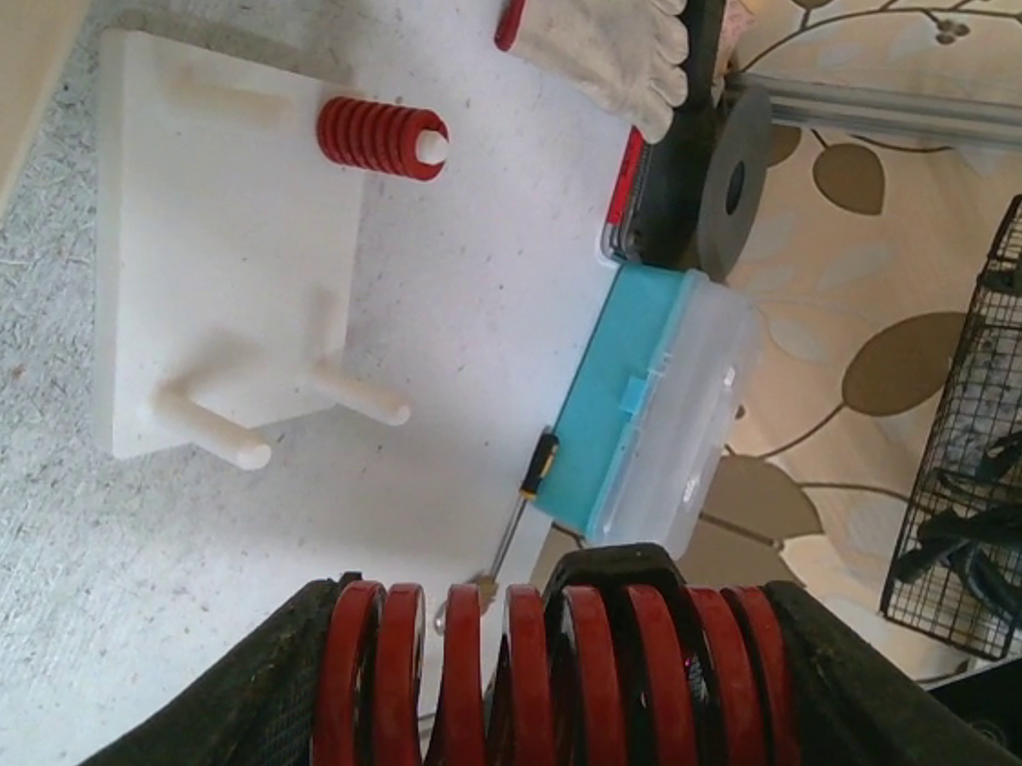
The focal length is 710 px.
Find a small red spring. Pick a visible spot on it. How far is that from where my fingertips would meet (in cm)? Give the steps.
Where the fingertips would meet: at (562, 622), depth ≈ 9.5 cm
Small red spring: at (366, 135), depth ≈ 30.3 cm
Ahead = object depth - fingertip depth = 30.3 - 9.5 = 20.8 cm
Right of the fingertips ≈ -8.2 cm
Down from the fingertips ≈ -13.5 cm
Total distance = √(ahead² + right² + down²) = √(20.8² + (-8.2)² + (-13.5)²) = 26.1 cm
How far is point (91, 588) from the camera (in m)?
0.300
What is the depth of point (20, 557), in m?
0.271
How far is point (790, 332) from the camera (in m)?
0.761
